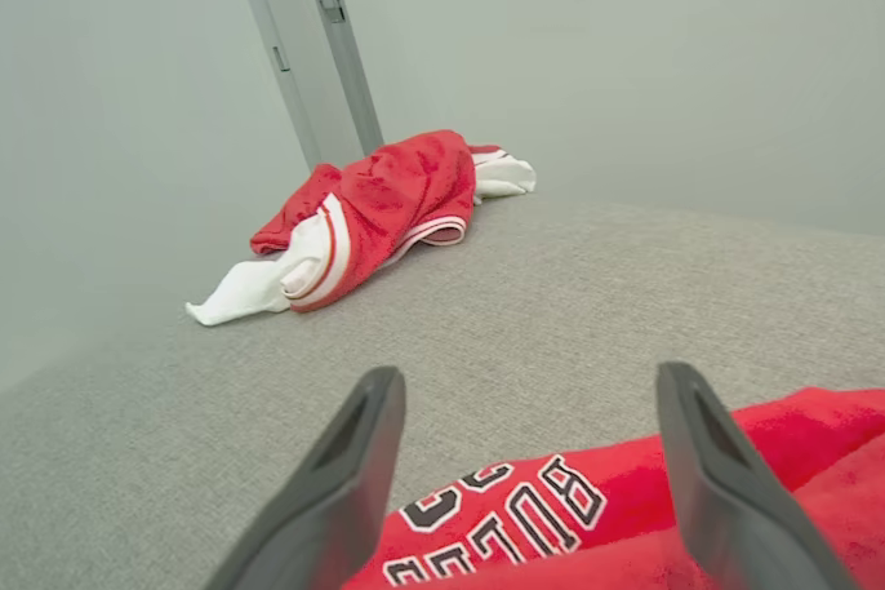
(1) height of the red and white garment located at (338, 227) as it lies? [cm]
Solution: 5.4
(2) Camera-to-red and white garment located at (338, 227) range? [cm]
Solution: 41.9
